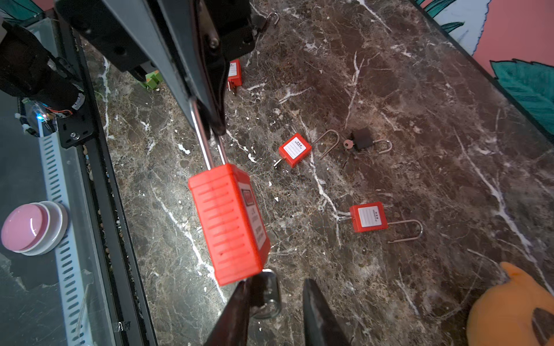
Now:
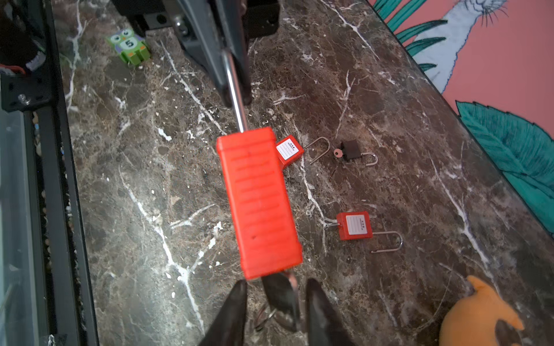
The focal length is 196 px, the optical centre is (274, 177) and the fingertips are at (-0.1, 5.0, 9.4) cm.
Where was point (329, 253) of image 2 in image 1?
[344, 245]
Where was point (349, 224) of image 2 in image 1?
[362, 217]
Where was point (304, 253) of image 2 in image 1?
[318, 247]
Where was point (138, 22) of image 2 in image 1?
[137, 71]
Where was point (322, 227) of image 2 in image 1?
[335, 221]
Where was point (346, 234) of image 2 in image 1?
[359, 226]
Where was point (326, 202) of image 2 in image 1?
[338, 196]
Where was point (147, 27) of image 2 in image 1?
[145, 72]
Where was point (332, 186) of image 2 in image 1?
[343, 179]
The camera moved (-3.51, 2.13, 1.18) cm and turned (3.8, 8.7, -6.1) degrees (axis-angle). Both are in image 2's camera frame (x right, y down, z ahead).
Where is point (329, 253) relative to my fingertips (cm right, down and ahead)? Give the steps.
Same point in image 1: (344, 245)
Lens distortion: small
Corrected for the turn = (344, 245) rotated by (-3.8, -8.7, 6.1) degrees = (305, 262)
Shift in x = 305 - 329 = -24 px
Pixels from centre = 305 - 274 = 31 px
Depth = (focal length * move right - pixels from centre * move ahead) / shift = (196 * (-3.51) - 31 * 1.18) / (-24) = (-687.96 - 36.58) / (-24) = -724.54 / (-24) = 30.2 cm
Right of the camera ~ 8.5 cm
Down from the camera ~ 10.9 cm
Offset = (right, down, depth) - fingertips = (8.5, 10.9, 30.2) - (-0.1, 5.0, 9.4) = (8.6, 5.9, 20.8) cm
Would closing now pinch that exact spot? no
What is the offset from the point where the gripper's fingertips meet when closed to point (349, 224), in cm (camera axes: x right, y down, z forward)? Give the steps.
Same point in image 1: (362, 217)
Lens distortion: small
Corrected for the turn = (362, 217) rotated by (-3.8, -8.7, 6.1) degrees = (324, 236)
Shift in x = 324 - 349 = -25 px
Pixels from centre = 324 - 274 = 50 px
Depth = (focal length * move right - pixels from centre * move ahead) / shift = (196 * (-3.51) - 50 * 1.18) / (-25) = (-687.96 - 59) / (-25) = -746.96 / (-25) = 29.9 cm
Right of the camera ~ 11.5 cm
Down from the camera ~ 6.8 cm
Offset = (right, down, depth) - fingertips = (11.5, 6.8, 29.9) - (-0.1, 5.0, 9.4) = (11.6, 1.8, 20.5) cm
Would closing now pinch that exact spot? no
